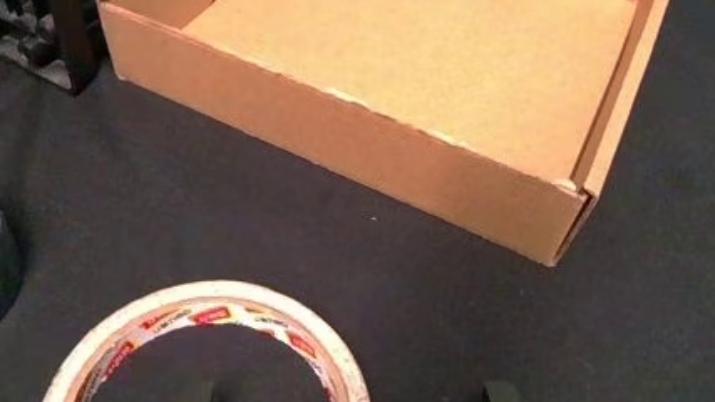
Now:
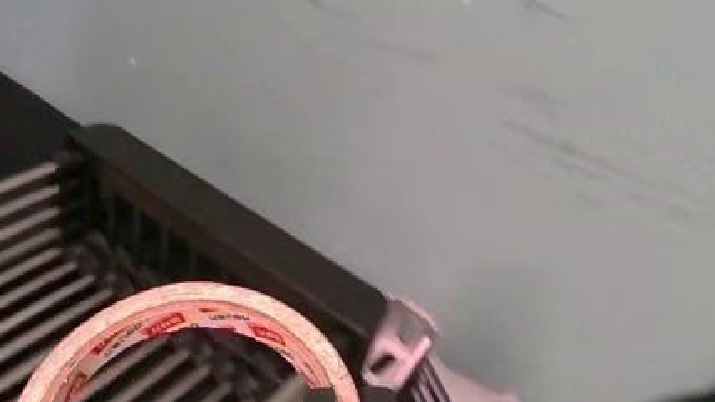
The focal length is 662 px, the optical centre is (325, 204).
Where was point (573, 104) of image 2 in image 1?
out of view
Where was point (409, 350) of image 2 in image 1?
out of view
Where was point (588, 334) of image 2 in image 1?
out of view
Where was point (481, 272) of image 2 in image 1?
out of view
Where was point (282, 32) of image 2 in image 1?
out of view
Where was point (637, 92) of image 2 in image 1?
out of view
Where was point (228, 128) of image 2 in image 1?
out of view
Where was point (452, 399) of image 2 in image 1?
out of view
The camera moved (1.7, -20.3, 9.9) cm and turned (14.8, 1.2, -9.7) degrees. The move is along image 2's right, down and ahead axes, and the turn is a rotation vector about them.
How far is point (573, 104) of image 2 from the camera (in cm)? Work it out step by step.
In image 1: out of view, so can't triangulate
Depth by eye ~ 31.5 cm
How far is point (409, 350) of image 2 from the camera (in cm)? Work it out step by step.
In image 1: out of view, so can't triangulate
Depth by eye ~ 39.5 cm
